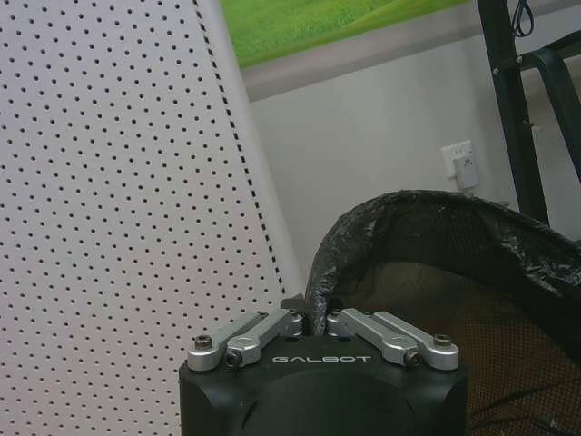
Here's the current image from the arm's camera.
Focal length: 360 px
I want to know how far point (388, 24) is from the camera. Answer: I'd estimate 90 centimeters.
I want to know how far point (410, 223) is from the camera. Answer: I'd estimate 26 centimeters.
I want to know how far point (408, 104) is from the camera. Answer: I'd estimate 93 centimeters.
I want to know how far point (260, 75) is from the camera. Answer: I'd estimate 90 centimeters.
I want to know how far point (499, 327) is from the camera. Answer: I'd estimate 26 centimeters.
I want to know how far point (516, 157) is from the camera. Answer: I'd estimate 83 centimeters.
